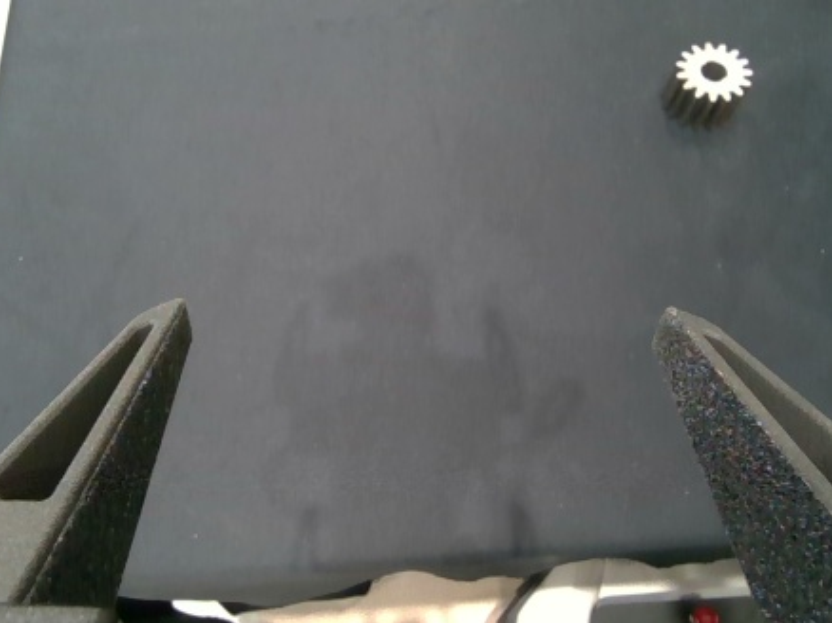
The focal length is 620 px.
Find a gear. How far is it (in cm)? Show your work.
Pixel: (711, 76)
Endpoints: (674, 68), (739, 100)
Apparent size = √((739 − 674)² + (100 − 68)²) = 72 px
Real size ≈ 4.1 cm
Distance from the camera = focal length × real size ÷ apparent size = 620 × 4.1 ÷ 72 = 35.3 cm
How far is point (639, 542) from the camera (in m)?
0.304
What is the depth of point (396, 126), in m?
0.389
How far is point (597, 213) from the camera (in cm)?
36.1
